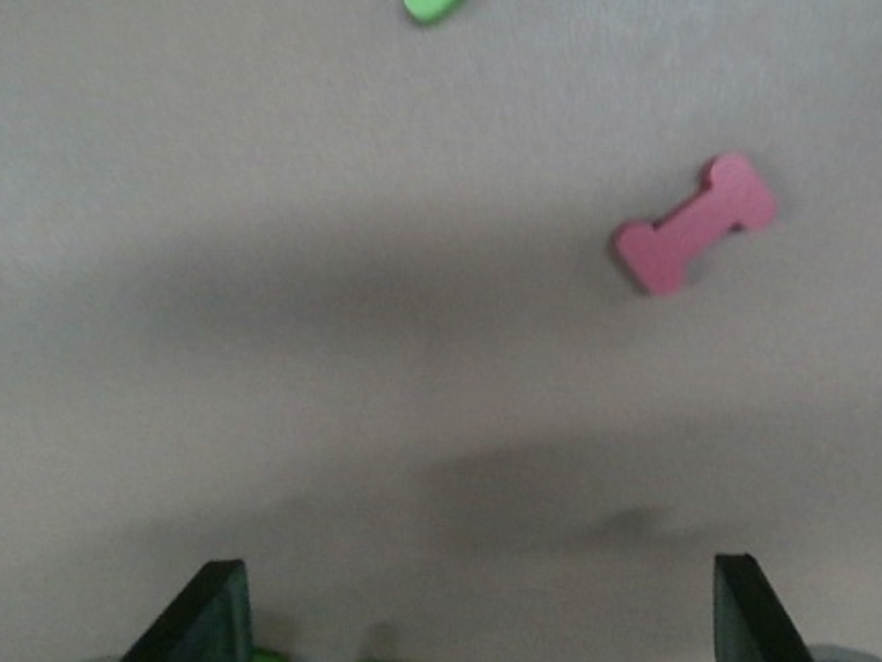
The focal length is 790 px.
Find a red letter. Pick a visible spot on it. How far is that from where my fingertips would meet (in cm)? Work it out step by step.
Where the fingertips would meet: pixel (483, 571), depth ≈ 16.4 cm
Red letter: pixel (695, 223), depth ≈ 16.3 cm
Forward = object depth - fingertip depth = 16.3 - 16.4 = -0.1 cm
Right of the fingertips ≈ 4.4 cm
Down from the fingertips ≈ -7.2 cm
Straight-line distance = sqrt(forward^2 + right^2 + down^2) = sqrt((-0.1)^2 + 4.4^2 + (-7.2)^2) = 8.4 cm
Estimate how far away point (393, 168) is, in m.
0.170
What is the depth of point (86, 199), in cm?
17.3
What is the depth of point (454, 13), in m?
0.164
